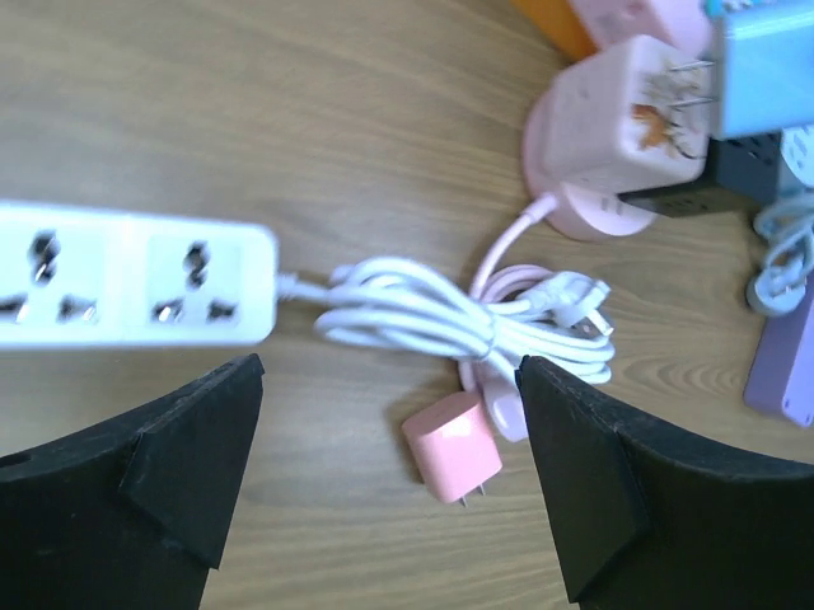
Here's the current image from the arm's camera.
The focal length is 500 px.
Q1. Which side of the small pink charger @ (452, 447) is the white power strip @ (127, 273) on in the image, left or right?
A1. left

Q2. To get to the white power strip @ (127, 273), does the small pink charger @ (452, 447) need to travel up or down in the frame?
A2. up

